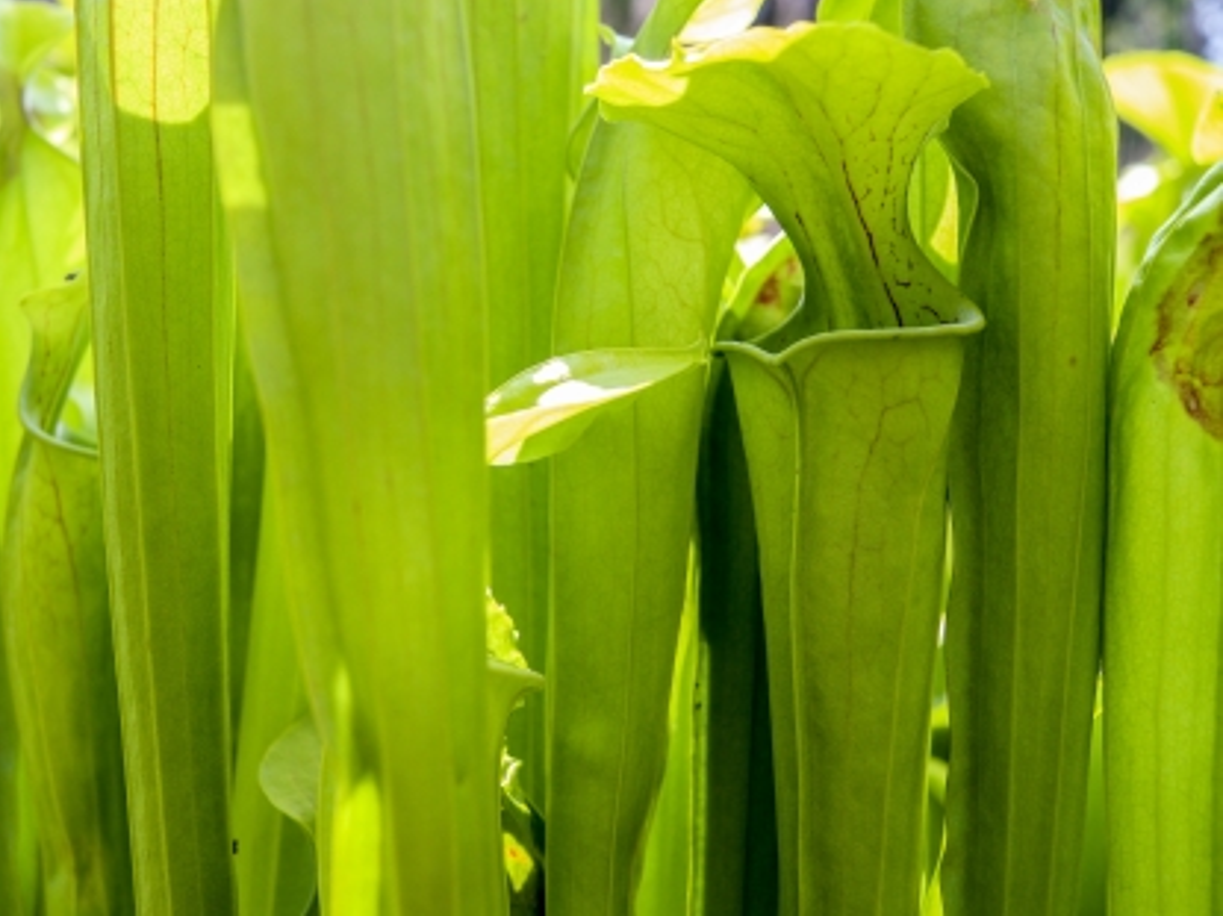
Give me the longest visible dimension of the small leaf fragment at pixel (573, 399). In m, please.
Roughly 0.04 m.
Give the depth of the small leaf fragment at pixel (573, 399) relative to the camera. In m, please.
Roughly 0.34 m.
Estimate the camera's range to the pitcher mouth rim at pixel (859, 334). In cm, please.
Roughly 36 cm.
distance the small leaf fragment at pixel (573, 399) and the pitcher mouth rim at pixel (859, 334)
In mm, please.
Roughly 55 mm.
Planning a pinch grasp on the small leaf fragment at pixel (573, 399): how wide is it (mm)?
Roughly 13 mm.
